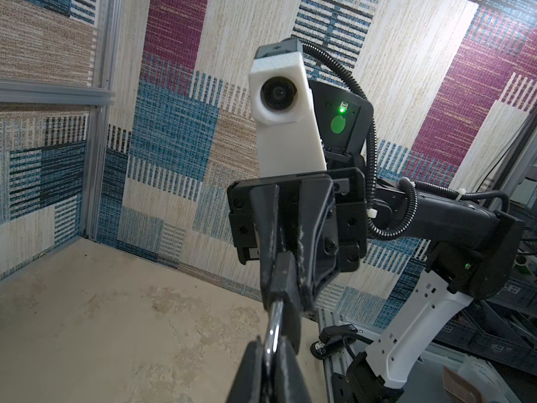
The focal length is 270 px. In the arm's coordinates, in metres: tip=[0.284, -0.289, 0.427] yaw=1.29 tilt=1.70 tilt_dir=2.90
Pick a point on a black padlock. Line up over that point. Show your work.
Black padlock: at (285, 279)
Spot straight below the gripper: below the image
Gap right in the image ≈ 0.005 m
Gap up in the image ≈ 0.027 m
Image right, in the arm's axes = (cos(yaw), sin(yaw)) = (cos(1.29), sin(1.29)) = (0.277, 0.961)
Image up, in the arm's axes = (-sin(yaw), cos(yaw)) = (-0.961, 0.277)
Move = gap right · image right + gap up · image up = 0.005 · (0.277, 0.961) + 0.027 · (-0.961, 0.277) = (-0.025, 0.012) m
New position = tip + move = (0.284, -0.289) + (-0.025, 0.012) = (0.259, -0.277) m
Distance to move = √((-0.025)² + 0.012²) = 0.028 m
Lined up already (within 0.02 m)? 0.028 ≥ 0.02, so no
